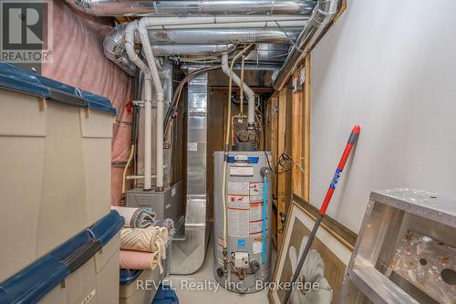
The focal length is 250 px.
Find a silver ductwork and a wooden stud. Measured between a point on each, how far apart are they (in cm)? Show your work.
Silver ductwork: pixel (195, 183), depth ~ 263.0 cm
Wooden stud: pixel (282, 150), depth ~ 273.0 cm
Difference across the image ~ 100.0 cm
Depth difference = 273.0 - 263.0 = 10.0 cm
Straight-line distance = sqrt(difference across the image**2 + depth difference**2) = sqrt(100.0**2 + 10.0**2) = 100.5 cm
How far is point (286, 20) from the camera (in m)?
1.857
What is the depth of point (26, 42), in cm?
162.0
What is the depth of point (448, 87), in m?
0.983
